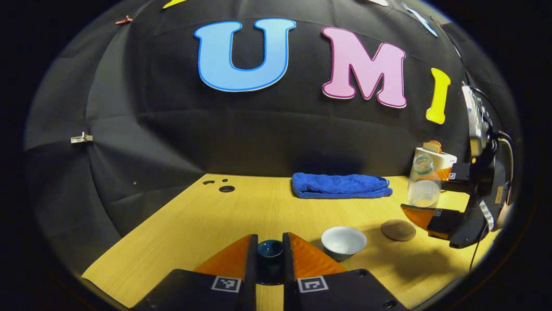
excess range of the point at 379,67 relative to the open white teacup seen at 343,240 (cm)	19.2
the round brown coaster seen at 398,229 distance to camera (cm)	26.8
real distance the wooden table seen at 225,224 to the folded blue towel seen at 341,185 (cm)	38.6
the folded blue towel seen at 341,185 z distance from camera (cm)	51.9
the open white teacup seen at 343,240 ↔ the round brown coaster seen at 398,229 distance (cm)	17.5
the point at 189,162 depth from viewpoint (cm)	59.6
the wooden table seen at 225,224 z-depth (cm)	33.0
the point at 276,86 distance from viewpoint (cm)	47.3
